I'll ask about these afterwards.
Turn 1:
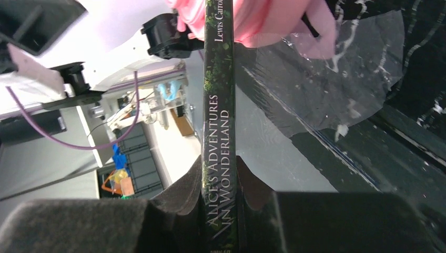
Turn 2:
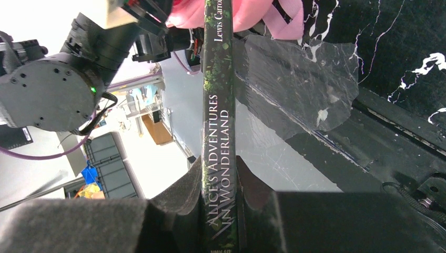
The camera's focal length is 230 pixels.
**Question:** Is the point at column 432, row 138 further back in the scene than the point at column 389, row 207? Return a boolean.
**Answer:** True

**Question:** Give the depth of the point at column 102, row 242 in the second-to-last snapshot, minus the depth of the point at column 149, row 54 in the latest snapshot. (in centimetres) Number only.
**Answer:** -44

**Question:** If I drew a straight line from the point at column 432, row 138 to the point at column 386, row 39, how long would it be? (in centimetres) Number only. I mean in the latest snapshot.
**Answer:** 10

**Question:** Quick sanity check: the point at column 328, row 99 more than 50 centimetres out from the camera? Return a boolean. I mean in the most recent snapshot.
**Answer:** False

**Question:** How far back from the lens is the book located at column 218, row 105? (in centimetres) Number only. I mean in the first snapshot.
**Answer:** 9

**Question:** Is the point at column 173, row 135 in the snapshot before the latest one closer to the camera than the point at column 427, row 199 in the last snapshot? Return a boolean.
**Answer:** False

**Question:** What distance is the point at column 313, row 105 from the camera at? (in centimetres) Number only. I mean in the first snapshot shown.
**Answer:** 31

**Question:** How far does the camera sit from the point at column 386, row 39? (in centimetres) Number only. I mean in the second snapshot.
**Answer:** 22

